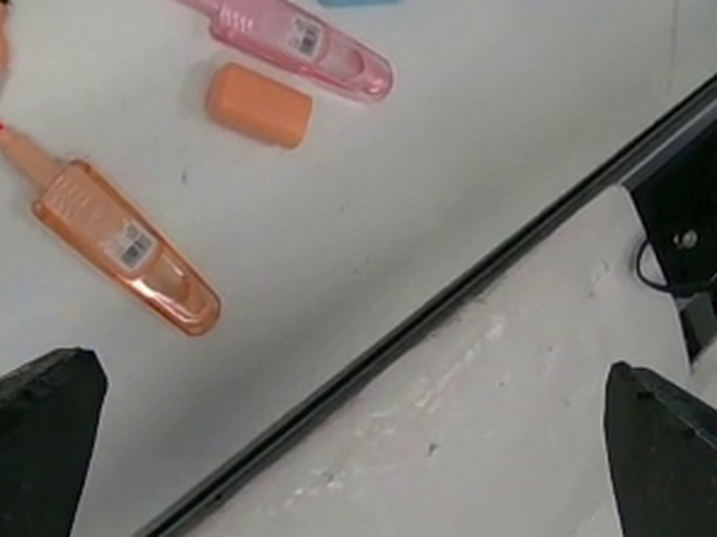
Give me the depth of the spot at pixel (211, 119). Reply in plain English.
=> The distance between the lens and the spot at pixel (211, 119) is 0.390 meters.
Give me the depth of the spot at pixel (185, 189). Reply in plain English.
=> The distance between the lens and the spot at pixel (185, 189) is 0.385 meters.
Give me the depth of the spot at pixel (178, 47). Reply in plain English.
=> The distance between the lens and the spot at pixel (178, 47) is 0.380 meters.
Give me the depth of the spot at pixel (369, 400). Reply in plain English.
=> The distance between the lens and the spot at pixel (369, 400) is 0.428 meters.
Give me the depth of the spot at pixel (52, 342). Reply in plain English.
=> The distance between the lens and the spot at pixel (52, 342) is 0.362 meters.
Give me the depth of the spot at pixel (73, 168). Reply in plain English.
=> The distance between the lens and the spot at pixel (73, 168) is 0.352 meters.
